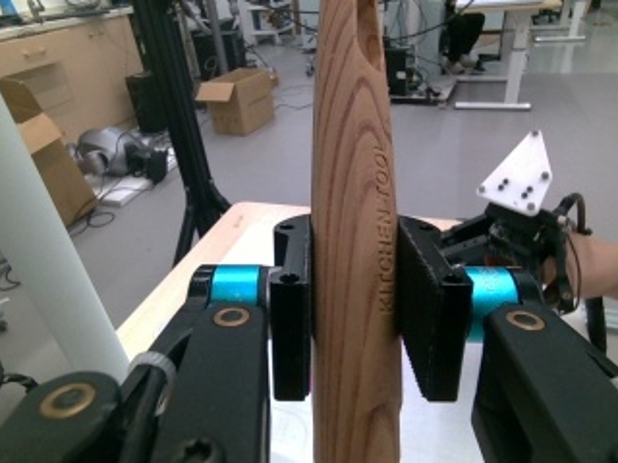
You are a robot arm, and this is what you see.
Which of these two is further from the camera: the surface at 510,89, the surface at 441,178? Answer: The more distant is the surface at 510,89.
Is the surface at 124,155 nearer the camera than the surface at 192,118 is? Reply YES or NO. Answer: NO
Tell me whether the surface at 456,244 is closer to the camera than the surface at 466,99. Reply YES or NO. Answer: YES
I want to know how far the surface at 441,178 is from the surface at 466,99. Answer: Around 1.27 m, point to point.
